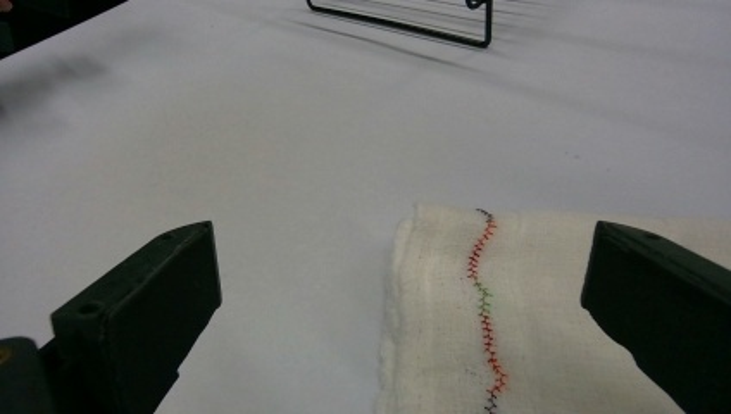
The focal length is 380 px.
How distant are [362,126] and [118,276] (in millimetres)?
180

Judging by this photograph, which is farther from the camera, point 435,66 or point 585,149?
point 435,66

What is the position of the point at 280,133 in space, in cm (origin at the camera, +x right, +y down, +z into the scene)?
(-5.5, -4.8, 24.5)

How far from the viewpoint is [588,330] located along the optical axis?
12.9cm

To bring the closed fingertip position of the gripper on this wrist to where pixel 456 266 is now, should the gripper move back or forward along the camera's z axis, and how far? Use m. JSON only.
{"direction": "forward", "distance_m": 0.044}

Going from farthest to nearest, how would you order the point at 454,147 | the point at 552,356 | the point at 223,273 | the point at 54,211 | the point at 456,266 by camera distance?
the point at 54,211 → the point at 454,147 → the point at 223,273 → the point at 456,266 → the point at 552,356

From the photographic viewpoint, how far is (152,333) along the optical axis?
0.07m

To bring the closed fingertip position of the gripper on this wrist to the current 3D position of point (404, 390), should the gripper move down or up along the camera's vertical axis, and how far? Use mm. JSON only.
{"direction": "down", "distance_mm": 57}

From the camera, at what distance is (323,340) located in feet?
0.48

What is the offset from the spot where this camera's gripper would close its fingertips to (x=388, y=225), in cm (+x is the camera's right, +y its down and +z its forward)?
(0.2, 0.2, 6.5)

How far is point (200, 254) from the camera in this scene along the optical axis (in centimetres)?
8.1

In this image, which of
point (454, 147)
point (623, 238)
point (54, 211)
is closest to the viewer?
point (623, 238)

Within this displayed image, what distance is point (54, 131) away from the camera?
1.054 feet

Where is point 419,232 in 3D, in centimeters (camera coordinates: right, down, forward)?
(2.5, 1.2, 17.1)

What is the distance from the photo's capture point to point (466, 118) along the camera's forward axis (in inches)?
8.45

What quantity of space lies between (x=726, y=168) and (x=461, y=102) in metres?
0.12

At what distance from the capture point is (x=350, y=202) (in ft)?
0.63

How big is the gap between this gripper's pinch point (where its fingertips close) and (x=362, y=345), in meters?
0.06

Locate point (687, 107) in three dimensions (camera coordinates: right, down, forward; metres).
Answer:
(0.159, -0.049, 0.184)

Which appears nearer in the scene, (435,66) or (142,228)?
(142,228)

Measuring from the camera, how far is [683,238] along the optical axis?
0.14 meters

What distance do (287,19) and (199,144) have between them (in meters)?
0.18

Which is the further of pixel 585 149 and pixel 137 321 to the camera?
pixel 585 149

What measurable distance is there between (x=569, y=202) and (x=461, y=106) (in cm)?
8.9

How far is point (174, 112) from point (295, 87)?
101 millimetres

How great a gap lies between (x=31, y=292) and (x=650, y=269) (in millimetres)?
271

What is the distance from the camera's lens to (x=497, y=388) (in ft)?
0.41
